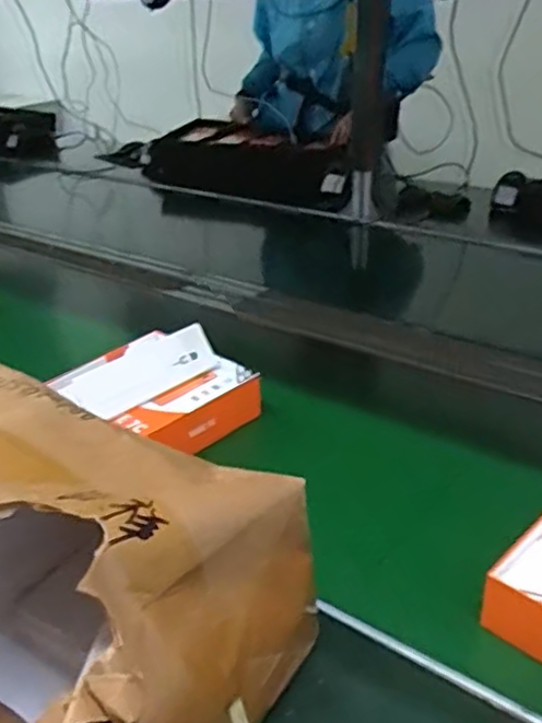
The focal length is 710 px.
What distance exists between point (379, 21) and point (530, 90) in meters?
0.32

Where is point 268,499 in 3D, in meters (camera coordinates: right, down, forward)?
(-0.002, 0.087, 0.449)

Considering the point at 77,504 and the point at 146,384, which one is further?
the point at 146,384

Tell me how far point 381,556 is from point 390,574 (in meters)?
0.02

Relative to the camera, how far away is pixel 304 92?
1.88 m

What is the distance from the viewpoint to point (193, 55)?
1.90m

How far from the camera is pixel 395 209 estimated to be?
1.53m

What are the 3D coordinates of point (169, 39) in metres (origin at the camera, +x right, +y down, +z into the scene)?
(-0.264, -0.840, 1.851)

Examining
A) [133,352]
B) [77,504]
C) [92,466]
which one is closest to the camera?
[77,504]

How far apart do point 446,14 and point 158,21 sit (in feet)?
2.37

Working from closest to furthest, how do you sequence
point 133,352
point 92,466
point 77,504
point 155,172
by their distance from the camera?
point 77,504 < point 92,466 < point 133,352 < point 155,172

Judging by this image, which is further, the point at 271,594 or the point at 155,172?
the point at 155,172

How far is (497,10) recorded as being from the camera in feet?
4.67

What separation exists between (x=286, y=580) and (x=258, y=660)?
0.175 ft

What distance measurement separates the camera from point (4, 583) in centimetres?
55.3

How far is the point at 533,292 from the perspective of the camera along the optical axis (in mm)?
1441

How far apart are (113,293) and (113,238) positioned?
0.87 m

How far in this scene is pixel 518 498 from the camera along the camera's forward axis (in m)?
0.70

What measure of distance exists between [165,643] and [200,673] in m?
0.03

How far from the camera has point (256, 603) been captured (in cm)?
45.9

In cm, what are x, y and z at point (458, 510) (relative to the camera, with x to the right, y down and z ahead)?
(18.9, 15.0, 72.5)

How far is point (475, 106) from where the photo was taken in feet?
5.34

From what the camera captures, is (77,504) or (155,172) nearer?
(77,504)
